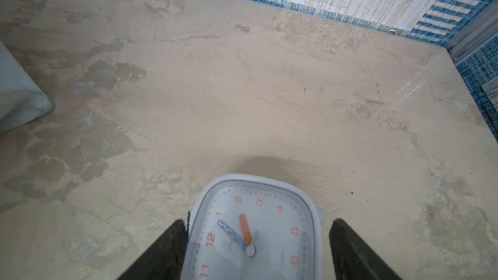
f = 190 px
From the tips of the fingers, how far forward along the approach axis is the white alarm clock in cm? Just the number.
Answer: 1.5
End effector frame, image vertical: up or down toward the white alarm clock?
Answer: down
